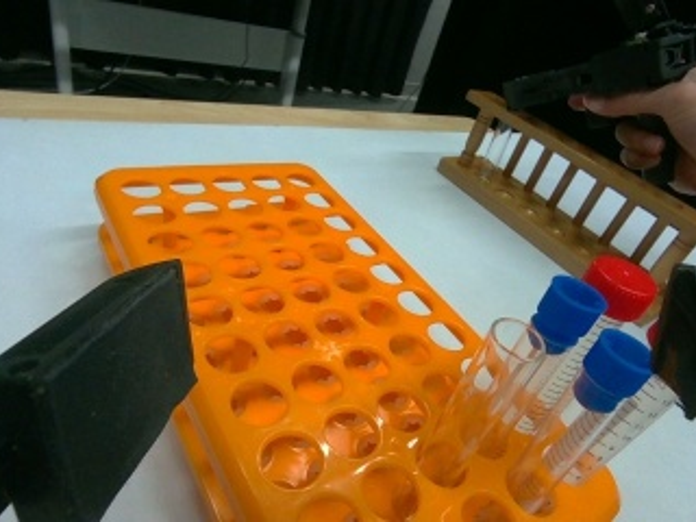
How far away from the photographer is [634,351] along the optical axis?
0.121m

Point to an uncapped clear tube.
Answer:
[486, 381]

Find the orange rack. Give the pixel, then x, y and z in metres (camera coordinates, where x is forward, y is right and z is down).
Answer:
(275,283), at (0.204, -0.031, 0.010)

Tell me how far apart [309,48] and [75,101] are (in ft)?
6.810

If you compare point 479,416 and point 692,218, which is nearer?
point 479,416

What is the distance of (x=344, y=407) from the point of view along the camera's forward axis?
16.2 cm

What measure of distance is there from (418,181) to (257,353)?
12.35 inches

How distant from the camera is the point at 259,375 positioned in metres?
0.164

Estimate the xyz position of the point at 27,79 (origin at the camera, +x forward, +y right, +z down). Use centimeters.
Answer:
(176.8, -115.5, -65.6)

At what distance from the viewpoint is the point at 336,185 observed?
396 millimetres

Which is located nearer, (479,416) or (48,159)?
(479,416)

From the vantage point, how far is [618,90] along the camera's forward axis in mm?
336

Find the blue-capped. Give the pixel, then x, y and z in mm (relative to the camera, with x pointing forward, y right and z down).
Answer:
(568, 305), at (124, 60, 12)

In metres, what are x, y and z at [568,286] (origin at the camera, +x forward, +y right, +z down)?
(0.133, 0.064, 0.007)

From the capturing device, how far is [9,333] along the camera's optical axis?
0.210 meters

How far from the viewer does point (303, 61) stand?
7.674ft

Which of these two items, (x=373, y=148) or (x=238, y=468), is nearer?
(x=238, y=468)

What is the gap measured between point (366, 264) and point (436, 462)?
0.104 m

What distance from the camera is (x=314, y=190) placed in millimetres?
281

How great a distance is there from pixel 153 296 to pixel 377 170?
0.384 meters
